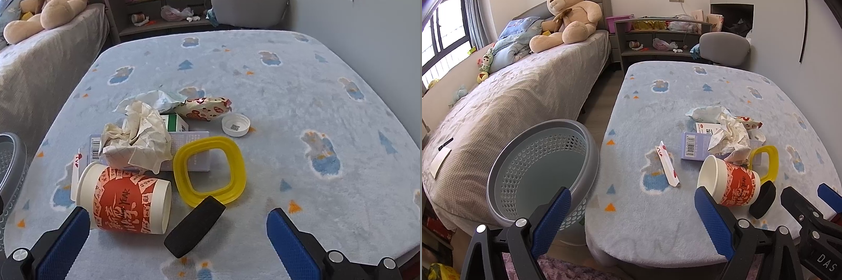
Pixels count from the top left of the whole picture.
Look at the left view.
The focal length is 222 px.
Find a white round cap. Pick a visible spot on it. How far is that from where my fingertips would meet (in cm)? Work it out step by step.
Where the fingertips would meet: pixel (180, 208), depth ≈ 12.9 cm
White round cap: pixel (235, 125), depth ≈ 31.1 cm
Forward = object depth - fingertip depth = 31.1 - 12.9 = 18.2 cm
Right of the fingertips ≈ 8.0 cm
Down from the fingertips ≈ -6.8 cm
Straight-line distance = √(forward² + right² + down²) = √(18.2² + 8.0² + (-6.8)²) = 21.0 cm
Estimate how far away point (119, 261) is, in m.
0.20
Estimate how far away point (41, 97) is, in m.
0.82
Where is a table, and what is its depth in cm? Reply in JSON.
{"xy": [340, 108], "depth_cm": 31.1}
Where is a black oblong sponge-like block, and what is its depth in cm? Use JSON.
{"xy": [195, 227], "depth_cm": 18.2}
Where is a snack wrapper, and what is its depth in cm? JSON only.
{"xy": [204, 110], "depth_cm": 29.4}
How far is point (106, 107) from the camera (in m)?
0.39
